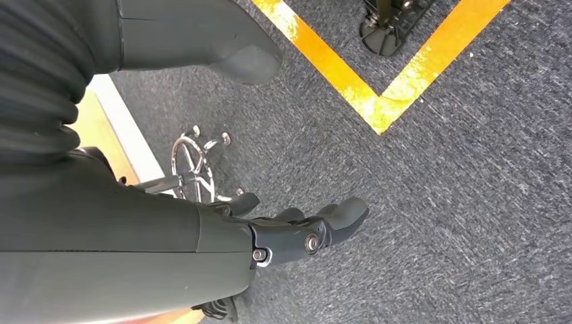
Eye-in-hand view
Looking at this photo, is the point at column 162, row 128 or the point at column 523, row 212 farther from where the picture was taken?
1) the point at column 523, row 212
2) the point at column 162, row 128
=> 2
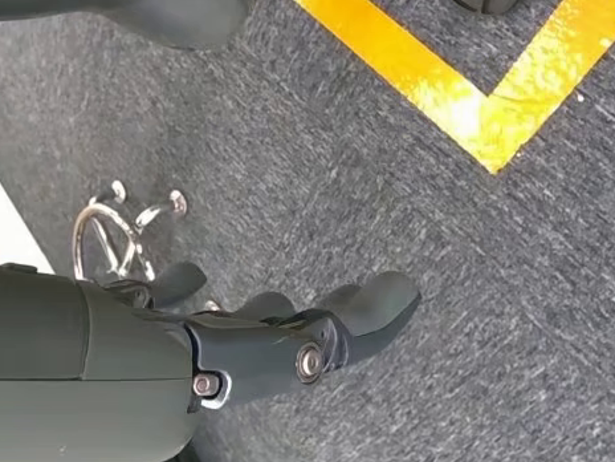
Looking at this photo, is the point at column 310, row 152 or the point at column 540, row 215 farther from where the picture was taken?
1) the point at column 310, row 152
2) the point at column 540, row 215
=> 1
